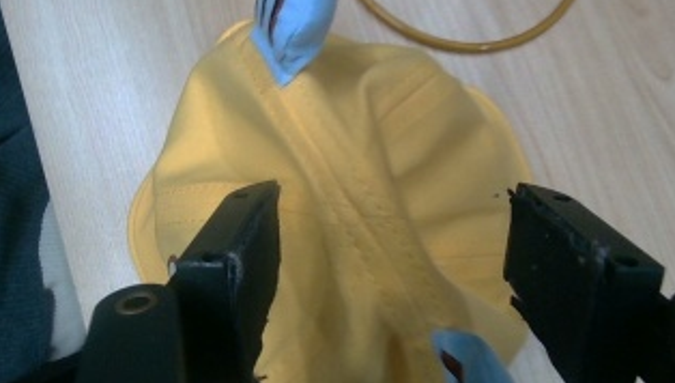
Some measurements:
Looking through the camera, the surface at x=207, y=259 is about 70 millimeters away.
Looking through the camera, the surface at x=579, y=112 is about 268 millimeters away.
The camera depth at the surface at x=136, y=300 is 68 millimeters.
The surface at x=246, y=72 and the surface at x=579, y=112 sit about 221 millimeters from each other.
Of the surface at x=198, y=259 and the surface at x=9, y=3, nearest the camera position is the surface at x=198, y=259.
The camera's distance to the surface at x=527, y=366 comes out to 245 millimeters.
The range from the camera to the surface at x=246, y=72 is 119 millimeters.
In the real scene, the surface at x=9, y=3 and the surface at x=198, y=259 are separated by 259 millimeters, point to point.
